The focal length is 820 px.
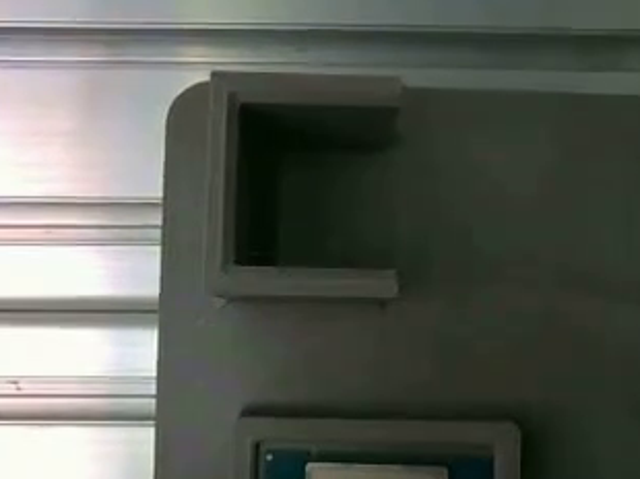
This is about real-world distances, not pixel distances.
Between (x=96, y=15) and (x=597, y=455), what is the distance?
14.8cm

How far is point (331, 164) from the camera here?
0.179 metres

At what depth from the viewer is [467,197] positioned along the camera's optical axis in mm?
178

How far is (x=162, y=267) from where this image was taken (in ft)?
0.580

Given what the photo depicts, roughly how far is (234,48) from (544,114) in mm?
71

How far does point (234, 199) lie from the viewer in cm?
14.1

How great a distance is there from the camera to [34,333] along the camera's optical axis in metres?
0.182

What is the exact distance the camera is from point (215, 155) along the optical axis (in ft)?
0.460

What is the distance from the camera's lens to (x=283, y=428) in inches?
6.41

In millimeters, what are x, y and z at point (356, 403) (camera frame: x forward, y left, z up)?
(174, -8, -35)

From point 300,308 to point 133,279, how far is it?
0.038 metres

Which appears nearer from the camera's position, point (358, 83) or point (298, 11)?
point (358, 83)

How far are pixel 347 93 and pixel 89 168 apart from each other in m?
0.070

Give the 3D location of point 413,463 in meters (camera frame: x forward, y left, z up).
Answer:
(0.161, -0.019, -0.045)

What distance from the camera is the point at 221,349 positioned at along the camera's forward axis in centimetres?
17.4

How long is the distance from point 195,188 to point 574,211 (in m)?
0.082

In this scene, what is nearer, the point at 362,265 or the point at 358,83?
the point at 358,83

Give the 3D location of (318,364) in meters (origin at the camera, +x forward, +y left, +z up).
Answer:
(0.174, 0.000, -0.027)

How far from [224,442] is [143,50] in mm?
90

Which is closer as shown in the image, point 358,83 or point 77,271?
point 358,83

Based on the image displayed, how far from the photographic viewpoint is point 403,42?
188 mm
